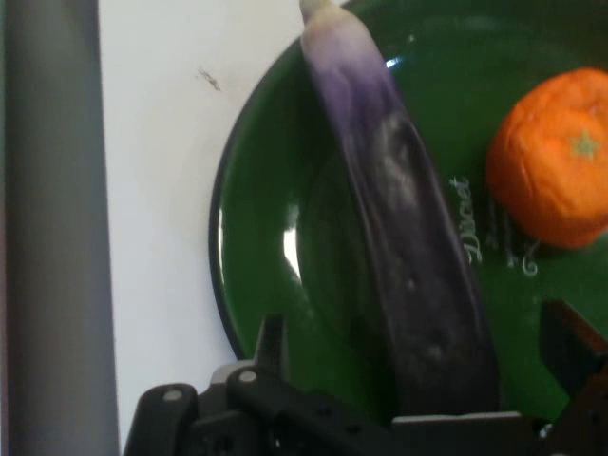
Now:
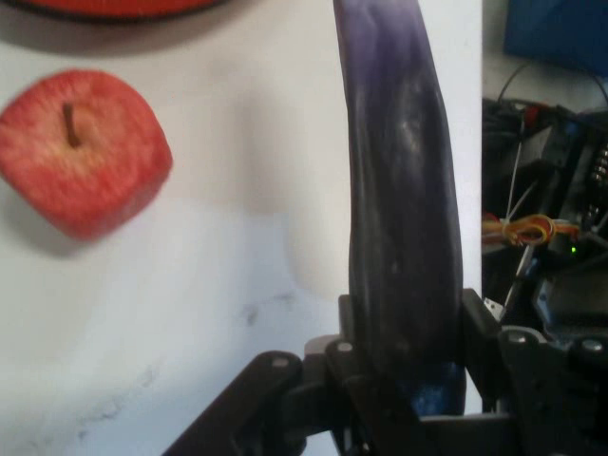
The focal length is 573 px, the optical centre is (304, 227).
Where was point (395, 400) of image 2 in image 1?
on the gripper
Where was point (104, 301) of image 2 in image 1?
out of view
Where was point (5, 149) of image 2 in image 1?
out of view
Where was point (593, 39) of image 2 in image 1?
out of view
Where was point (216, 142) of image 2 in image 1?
out of view
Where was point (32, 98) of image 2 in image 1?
out of view
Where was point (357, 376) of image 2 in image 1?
on the gripper
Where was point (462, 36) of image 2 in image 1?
out of view
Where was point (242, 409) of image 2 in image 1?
on the gripper
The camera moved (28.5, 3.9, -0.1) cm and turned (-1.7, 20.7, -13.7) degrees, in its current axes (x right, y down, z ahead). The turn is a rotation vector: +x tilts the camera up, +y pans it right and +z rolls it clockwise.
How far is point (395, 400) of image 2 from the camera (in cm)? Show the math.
Same point in image 1: it moves with the camera, so can't triangulate
Depth by eye ≈ 10.7 cm
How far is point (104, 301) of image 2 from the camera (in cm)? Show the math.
Same point in image 1: out of view, so can't triangulate
Depth by eye ≈ 28.5 cm
